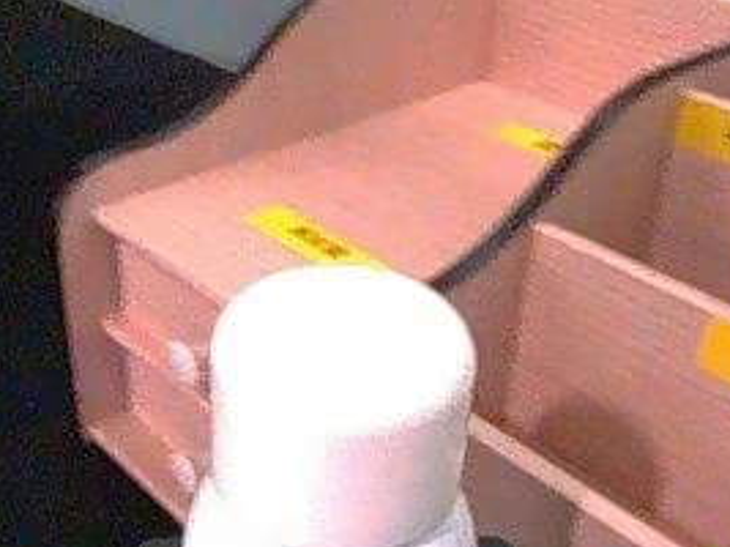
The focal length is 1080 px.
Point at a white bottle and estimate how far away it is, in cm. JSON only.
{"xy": [326, 531], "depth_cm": 12.9}
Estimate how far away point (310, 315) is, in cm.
13.3
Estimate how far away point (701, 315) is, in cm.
23.1
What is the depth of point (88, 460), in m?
0.34
